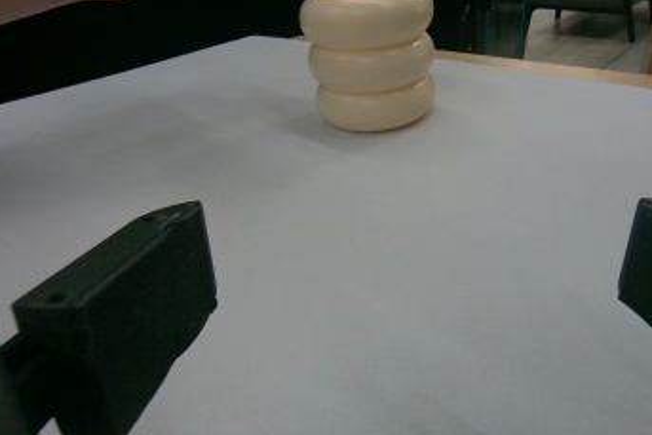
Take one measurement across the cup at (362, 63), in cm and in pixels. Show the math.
Physical span ≈ 9.5 cm
Opposite edges: (308, 63), (430, 63)
Apparent span = 430 − 308 = 122 px
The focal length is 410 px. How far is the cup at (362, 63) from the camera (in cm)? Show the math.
Depth = focal length × physical span ÷ apparent span = 410 × 9.5 ÷ 122 = 31.9 cm
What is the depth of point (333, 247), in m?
0.223
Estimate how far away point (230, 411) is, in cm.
15.1
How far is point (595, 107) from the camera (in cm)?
34.0
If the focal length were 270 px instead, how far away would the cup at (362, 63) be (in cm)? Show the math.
Depth = focal length × physical span ÷ apparent span = 270 × 9.5 ÷ 122 = 21.0 cm
